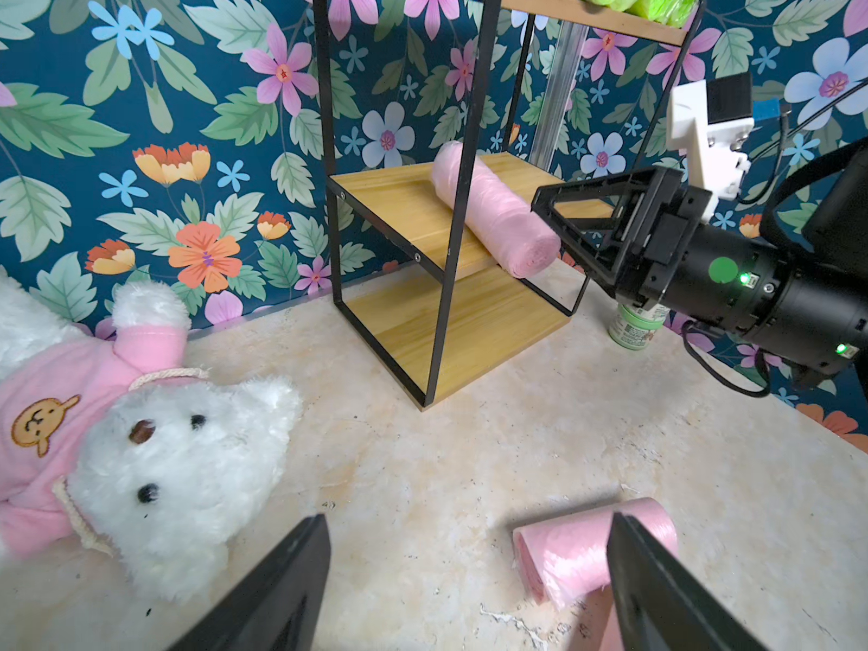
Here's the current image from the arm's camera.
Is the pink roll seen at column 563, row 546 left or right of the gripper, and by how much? Right: 7 cm
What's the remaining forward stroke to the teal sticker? 13 cm
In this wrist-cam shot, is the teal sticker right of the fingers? Yep
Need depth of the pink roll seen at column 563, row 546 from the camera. 29 cm
